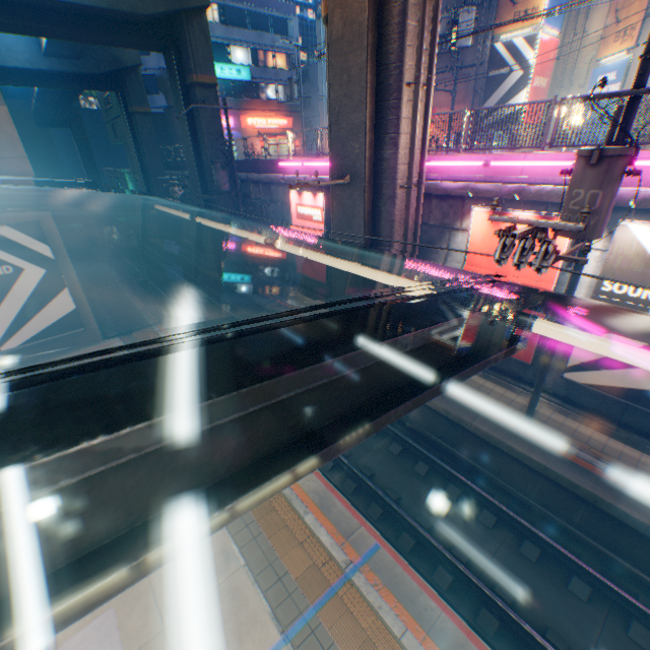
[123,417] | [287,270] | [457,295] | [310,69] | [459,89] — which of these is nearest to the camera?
[123,417]

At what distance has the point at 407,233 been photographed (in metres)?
10.4

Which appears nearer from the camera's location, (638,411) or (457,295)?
(457,295)

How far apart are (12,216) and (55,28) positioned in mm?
9329

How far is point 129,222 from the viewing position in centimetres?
4362

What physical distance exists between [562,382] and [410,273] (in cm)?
1046

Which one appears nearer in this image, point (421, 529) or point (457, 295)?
point (457, 295)

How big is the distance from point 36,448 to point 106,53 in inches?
1374

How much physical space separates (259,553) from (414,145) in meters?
10.9

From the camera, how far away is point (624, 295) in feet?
25.2

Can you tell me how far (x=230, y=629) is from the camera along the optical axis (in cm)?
568

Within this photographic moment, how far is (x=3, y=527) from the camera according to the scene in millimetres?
507

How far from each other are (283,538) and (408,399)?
7.43 m

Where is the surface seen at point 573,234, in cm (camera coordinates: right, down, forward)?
(493, -180, 645)

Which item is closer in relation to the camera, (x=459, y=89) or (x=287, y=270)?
(x=287, y=270)

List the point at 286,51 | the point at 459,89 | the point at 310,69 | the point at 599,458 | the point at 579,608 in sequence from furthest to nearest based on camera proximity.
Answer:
the point at 310,69 → the point at 286,51 → the point at 459,89 → the point at 599,458 → the point at 579,608

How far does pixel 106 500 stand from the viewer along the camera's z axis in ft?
1.97

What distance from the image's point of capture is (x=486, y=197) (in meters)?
9.77

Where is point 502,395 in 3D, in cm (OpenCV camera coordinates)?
(585, 233, 1073)

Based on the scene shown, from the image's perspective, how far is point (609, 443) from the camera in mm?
8875

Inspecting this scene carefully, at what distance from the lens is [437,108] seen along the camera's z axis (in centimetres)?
2336

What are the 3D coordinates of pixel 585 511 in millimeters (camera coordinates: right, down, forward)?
(6337, 4534, 7906)

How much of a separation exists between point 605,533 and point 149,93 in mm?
43890
